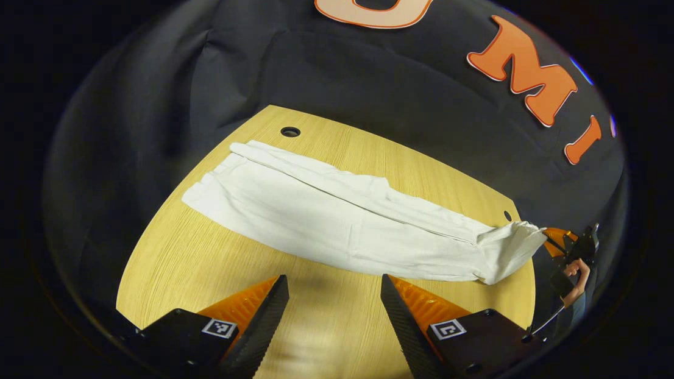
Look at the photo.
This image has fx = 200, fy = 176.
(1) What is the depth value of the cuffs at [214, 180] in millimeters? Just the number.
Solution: 266
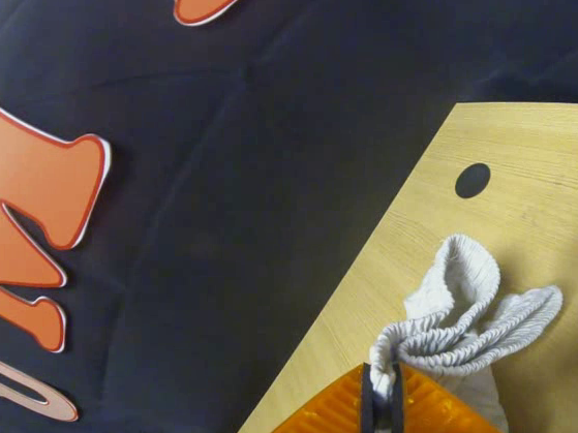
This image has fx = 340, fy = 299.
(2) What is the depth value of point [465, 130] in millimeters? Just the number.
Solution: 342
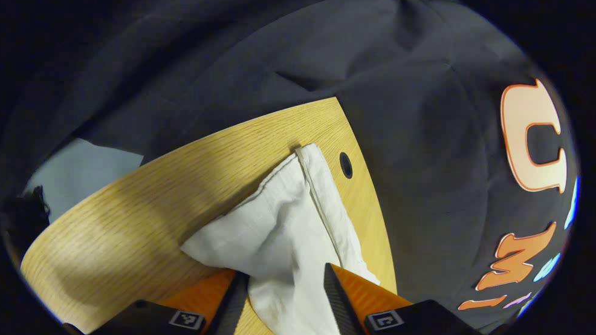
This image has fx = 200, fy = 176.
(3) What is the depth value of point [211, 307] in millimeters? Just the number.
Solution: 61
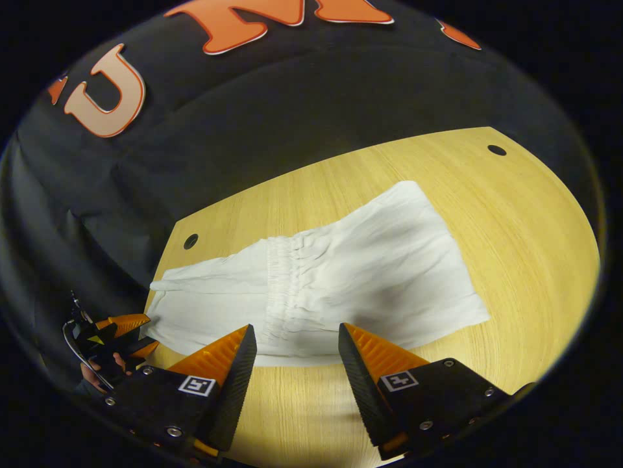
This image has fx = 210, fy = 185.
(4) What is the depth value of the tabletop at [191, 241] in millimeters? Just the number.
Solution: 523
